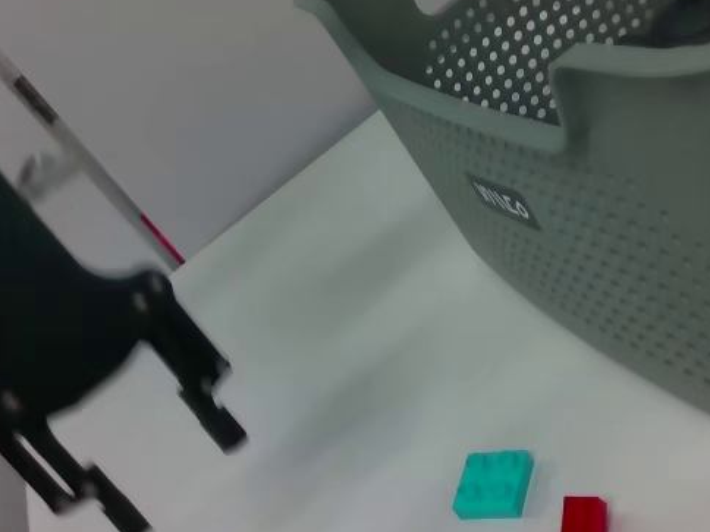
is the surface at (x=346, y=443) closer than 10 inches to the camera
nope
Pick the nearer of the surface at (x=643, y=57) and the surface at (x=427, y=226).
surface at (x=643, y=57)
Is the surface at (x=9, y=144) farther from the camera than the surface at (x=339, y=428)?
yep
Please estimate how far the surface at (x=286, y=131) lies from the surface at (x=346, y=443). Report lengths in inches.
16.2
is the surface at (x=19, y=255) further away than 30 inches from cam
nope
